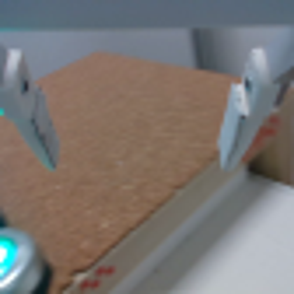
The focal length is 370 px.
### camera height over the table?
12.2 inches

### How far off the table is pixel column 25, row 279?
3.4 inches

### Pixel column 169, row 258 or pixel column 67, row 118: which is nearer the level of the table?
Pixel column 169, row 258

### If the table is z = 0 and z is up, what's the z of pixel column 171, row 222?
1.6 inches

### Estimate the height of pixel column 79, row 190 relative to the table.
2.4 inches

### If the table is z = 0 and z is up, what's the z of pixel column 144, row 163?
2.5 inches

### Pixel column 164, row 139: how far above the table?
2.5 inches

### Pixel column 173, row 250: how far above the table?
0.0 inches

